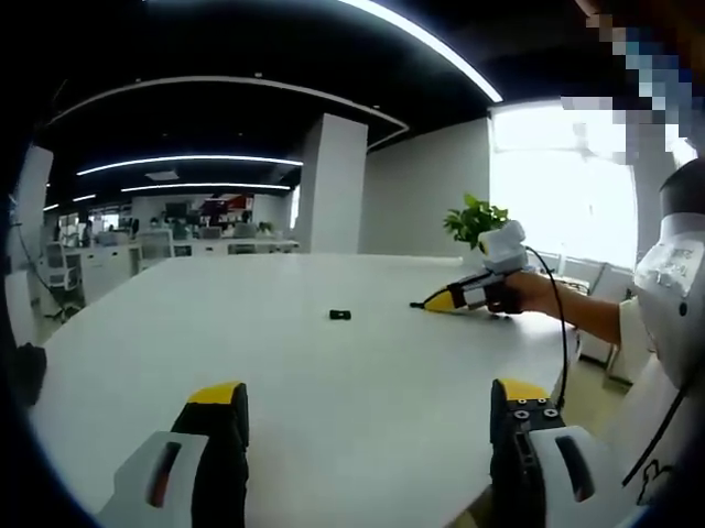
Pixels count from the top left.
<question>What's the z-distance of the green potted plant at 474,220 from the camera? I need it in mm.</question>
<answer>About 1016 millimetres from the camera.</answer>
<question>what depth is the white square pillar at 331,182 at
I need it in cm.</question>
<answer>I'd say 311.5 centimetres.</answer>
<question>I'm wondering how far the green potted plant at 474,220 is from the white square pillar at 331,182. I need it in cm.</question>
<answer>~255.8 centimetres</answer>
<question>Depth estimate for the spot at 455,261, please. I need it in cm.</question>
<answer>141.8 centimetres or so.</answer>
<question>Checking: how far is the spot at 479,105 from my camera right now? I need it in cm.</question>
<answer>Its depth is about 217.8 centimetres.</answer>
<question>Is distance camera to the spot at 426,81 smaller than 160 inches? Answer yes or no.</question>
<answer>yes</answer>
